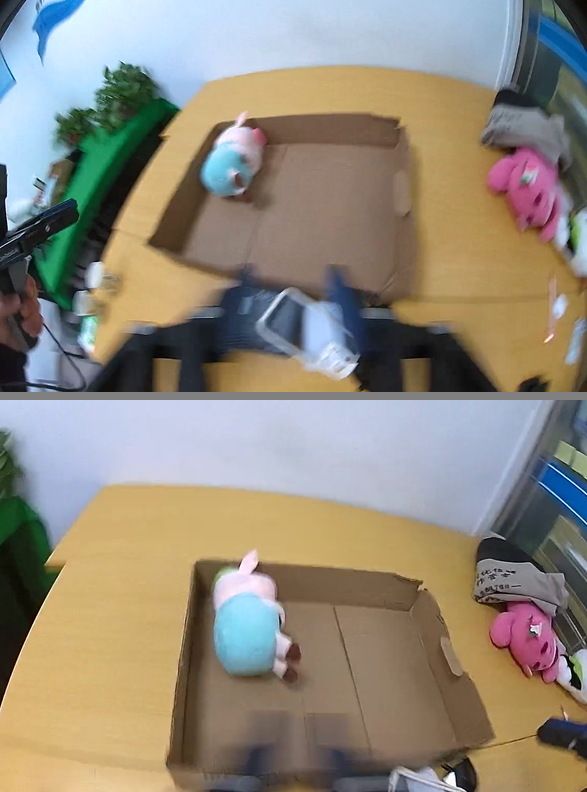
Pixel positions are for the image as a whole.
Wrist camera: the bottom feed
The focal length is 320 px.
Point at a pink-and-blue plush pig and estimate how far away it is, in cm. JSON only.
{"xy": [246, 629], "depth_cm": 41.6}
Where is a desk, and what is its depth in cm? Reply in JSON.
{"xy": [129, 567], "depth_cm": 57.7}
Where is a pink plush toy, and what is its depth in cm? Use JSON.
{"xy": [526, 637], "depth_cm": 59.3}
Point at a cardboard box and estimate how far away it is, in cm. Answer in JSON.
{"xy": [460, 686], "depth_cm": 47.7}
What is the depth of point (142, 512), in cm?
70.9
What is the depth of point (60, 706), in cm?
37.0
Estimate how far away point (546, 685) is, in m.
0.623
